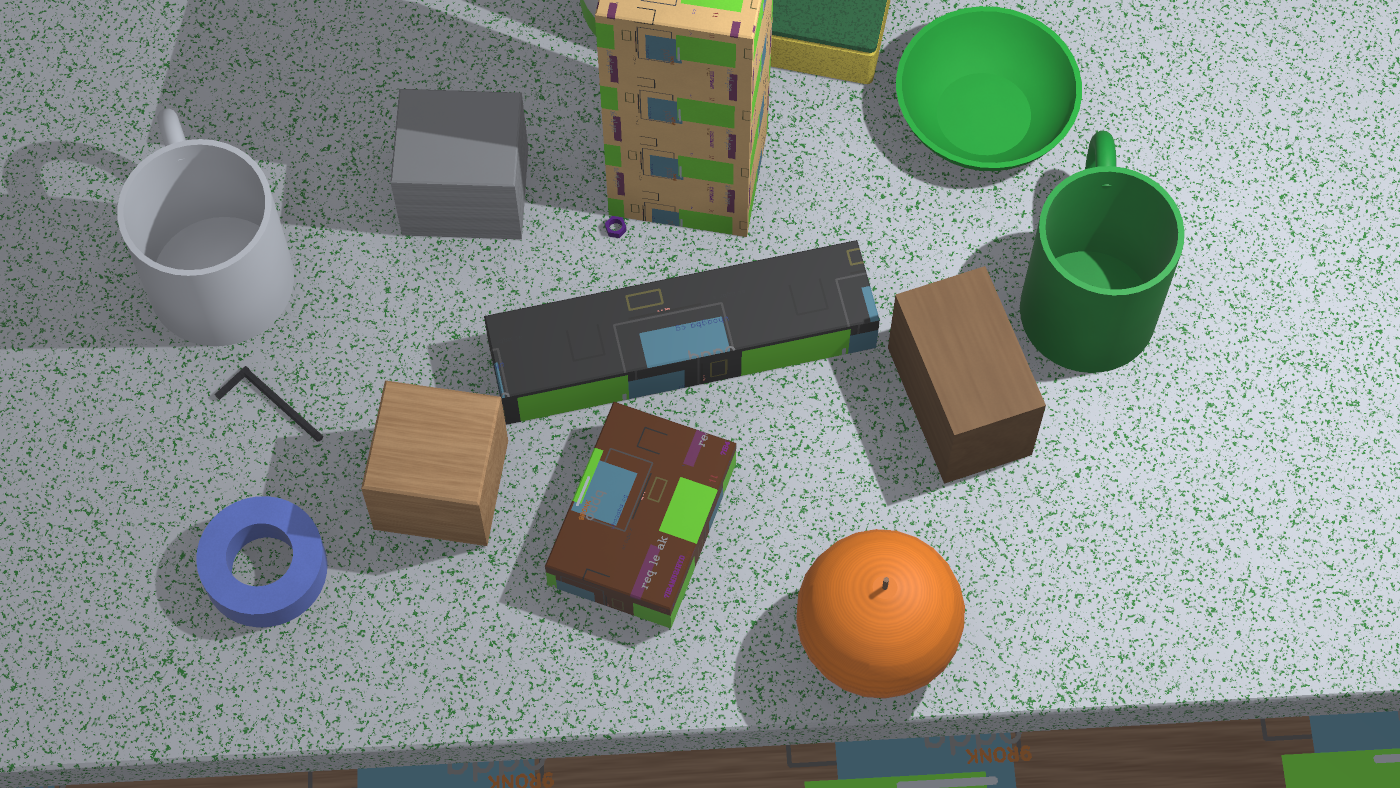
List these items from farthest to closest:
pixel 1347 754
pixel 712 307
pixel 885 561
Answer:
pixel 1347 754, pixel 712 307, pixel 885 561

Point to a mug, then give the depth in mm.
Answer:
(1102, 250), 1391 mm

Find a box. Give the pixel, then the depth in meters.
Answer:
[460, 163], 1.353 meters

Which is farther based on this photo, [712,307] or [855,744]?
[855,744]

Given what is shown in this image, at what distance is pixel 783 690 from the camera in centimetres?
130.5

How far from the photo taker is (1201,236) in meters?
1.402

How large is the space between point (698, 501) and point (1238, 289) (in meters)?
0.301

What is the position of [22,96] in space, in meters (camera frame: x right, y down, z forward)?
(-0.353, -0.155, 1.436)

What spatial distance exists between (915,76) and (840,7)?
0.172 ft

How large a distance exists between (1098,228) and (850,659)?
0.882 ft

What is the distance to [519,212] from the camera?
1381 millimetres

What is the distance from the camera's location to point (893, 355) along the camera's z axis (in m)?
1.369

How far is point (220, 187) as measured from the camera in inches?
54.07

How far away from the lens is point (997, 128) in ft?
4.668

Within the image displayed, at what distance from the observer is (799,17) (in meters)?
1.410

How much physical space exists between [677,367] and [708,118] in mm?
126

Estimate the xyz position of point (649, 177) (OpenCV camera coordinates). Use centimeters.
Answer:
(-2.5, -10.7, 136.1)

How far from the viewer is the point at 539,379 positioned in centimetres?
133.3

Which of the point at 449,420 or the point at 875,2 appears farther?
the point at 875,2
